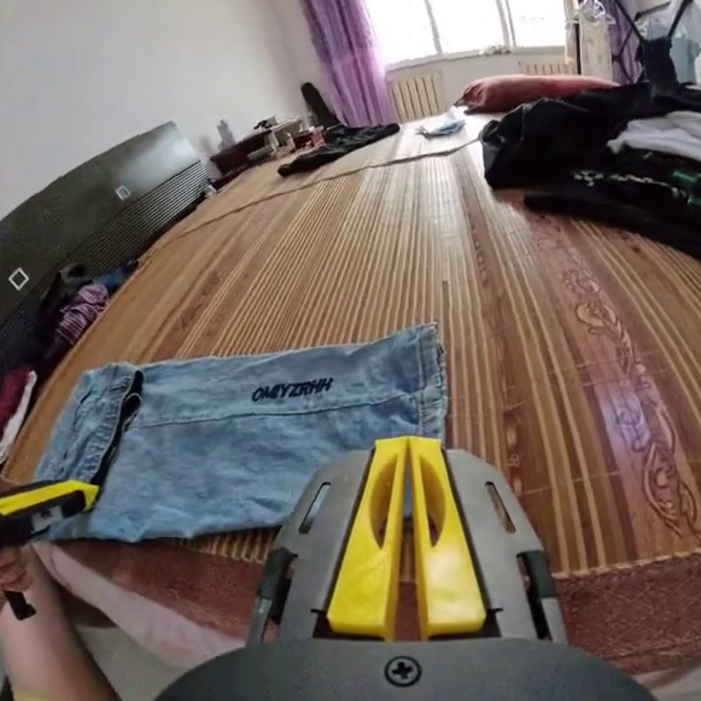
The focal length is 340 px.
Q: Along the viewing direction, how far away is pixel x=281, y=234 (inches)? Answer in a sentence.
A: I'd say 29.8 inches.
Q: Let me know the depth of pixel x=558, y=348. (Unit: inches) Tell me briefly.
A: Looks like 10.2 inches.
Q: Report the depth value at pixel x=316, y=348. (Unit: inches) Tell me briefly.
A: About 15.0 inches from the camera.
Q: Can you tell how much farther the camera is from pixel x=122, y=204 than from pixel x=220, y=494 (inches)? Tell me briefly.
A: by 46.7 inches
